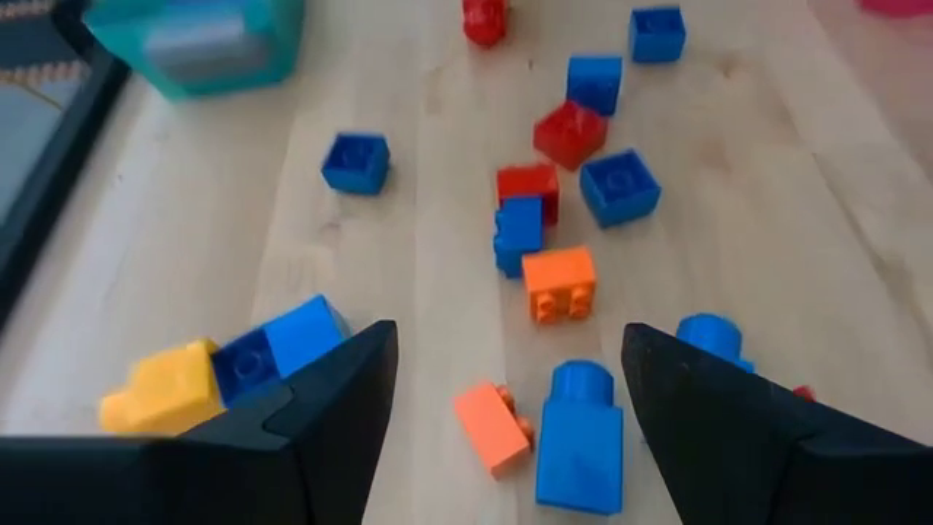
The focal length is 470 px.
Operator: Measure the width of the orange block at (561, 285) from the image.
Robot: 3.2 cm
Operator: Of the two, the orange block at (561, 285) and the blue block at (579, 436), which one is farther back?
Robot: the orange block
